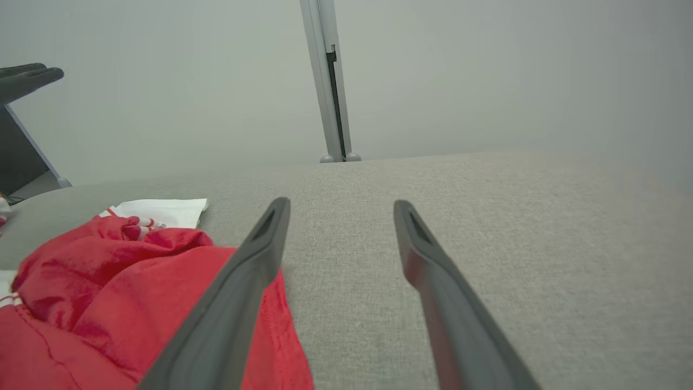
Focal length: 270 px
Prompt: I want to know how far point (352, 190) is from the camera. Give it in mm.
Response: 310 mm.

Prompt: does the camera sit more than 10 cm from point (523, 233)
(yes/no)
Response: Yes.

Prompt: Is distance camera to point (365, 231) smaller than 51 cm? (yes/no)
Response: Yes.

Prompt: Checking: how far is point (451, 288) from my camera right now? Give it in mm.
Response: 68 mm.

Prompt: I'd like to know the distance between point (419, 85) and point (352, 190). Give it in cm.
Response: 37.8 cm.

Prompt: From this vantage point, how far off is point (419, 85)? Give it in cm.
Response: 57.0 cm.

